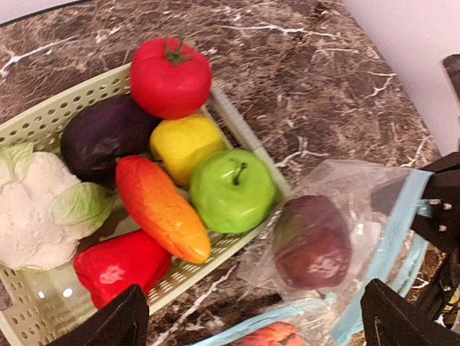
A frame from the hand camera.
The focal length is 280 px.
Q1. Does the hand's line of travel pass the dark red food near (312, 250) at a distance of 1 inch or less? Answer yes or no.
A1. No.

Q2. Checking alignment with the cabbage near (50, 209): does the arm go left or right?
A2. Pretty sure it's left.

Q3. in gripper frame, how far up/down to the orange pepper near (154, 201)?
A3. Go 31 millimeters down.

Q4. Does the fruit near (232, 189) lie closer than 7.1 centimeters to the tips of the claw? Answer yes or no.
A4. No.

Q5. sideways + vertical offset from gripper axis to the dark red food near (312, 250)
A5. Shift 44 millimeters right and 55 millimeters down.

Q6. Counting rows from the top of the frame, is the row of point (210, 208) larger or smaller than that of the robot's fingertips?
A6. The row number is smaller for point (210, 208).

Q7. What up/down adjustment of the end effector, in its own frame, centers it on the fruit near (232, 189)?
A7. The TCP, moving up or down in the gripper's frame to center on the fruit near (232, 189), needs to go 31 millimeters down.

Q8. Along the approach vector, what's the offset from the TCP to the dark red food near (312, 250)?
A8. It's 84 millimeters.

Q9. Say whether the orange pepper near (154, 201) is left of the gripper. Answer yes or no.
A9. Yes.

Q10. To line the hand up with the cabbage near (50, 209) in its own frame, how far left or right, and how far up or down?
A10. It's 168 millimeters left and 30 millimeters down in the gripper's frame.

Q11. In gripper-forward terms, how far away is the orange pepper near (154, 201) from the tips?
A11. Roughly 111 millimeters.

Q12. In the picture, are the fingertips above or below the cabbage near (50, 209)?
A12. In the picture, the fingertips are below the cabbage near (50, 209).

